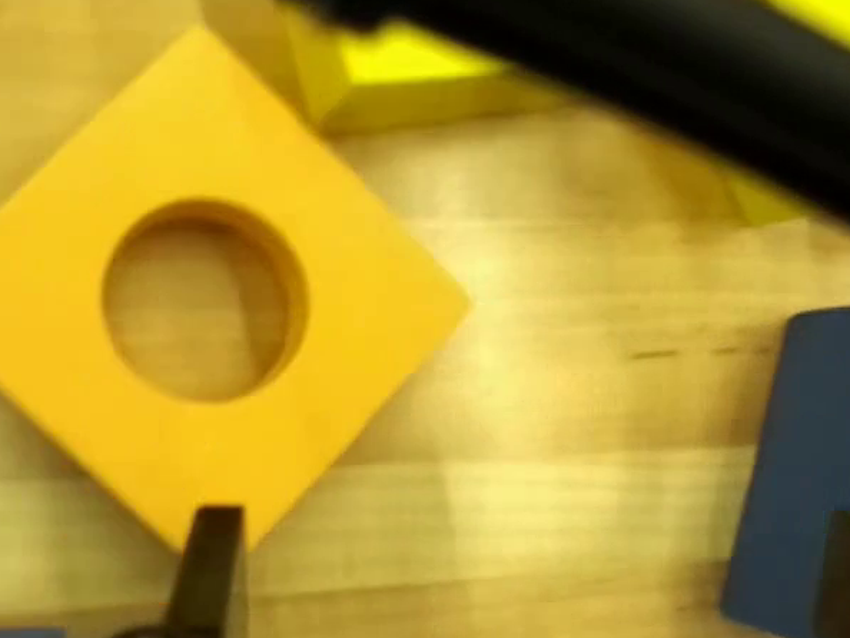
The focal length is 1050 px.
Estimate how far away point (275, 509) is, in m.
0.198
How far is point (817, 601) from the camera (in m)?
0.162
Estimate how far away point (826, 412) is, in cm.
23.1
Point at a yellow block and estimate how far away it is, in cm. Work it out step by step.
Pixel: (192, 149)
Opposite edges: (51, 159), (345, 445)
Size in pixels = √((345 - 51)² + (445 - 159)²) = 410 px
Actual size ≈ 7.6 cm
Depth = focal length · actual size / size in pixels = 1050 · 7.6 / 410 = 19.5 cm
